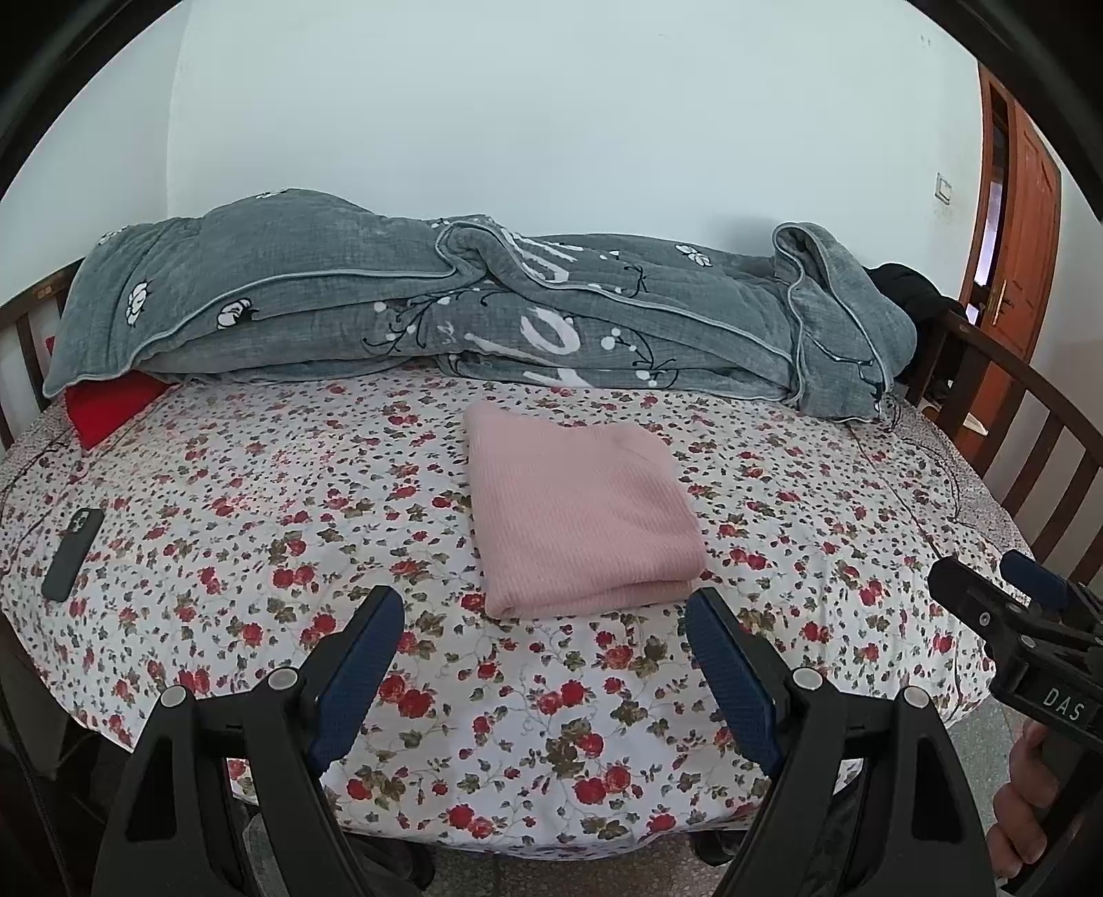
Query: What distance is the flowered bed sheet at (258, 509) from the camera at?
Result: about 0.38 m
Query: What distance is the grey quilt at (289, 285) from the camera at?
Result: about 0.50 m
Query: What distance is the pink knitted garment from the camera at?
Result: about 0.34 m
